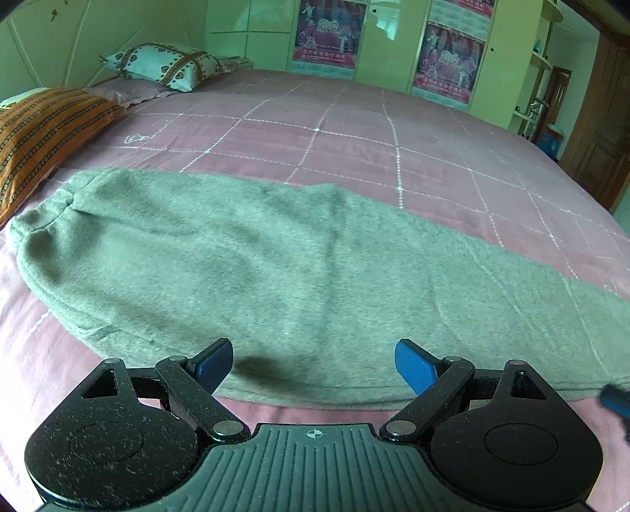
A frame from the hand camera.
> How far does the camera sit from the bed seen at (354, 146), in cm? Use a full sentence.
Looking through the camera, the bed seen at (354, 146) is about 46 centimeters away.
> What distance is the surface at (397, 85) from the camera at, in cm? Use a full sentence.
From where the picture was taken, the surface at (397, 85) is about 144 centimeters away.
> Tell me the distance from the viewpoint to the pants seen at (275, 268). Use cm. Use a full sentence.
From the lens, the pants seen at (275, 268) is about 23 centimeters away.
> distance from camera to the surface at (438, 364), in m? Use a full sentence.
Measured from the camera, the surface at (438, 364) is 0.10 meters away.
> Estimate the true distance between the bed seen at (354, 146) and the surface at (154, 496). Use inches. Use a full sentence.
From the bed seen at (354, 146) to the surface at (154, 496) it is 20 inches.
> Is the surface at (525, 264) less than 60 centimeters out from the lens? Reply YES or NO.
YES
